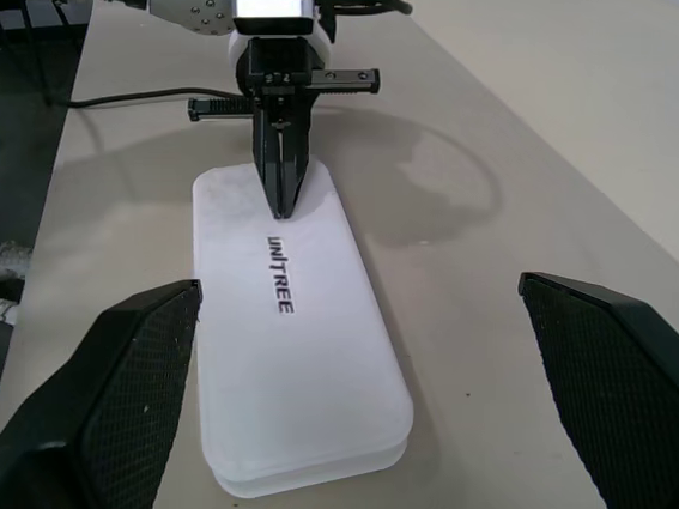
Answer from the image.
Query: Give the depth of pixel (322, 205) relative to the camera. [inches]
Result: 11.3 inches
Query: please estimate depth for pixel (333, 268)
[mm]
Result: 252 millimeters
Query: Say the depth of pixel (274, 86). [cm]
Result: 26.5 centimeters
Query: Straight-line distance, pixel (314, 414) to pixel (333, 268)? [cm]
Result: 8.0 centimeters
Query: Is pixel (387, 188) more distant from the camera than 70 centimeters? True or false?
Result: False
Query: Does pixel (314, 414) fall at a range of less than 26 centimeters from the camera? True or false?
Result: True
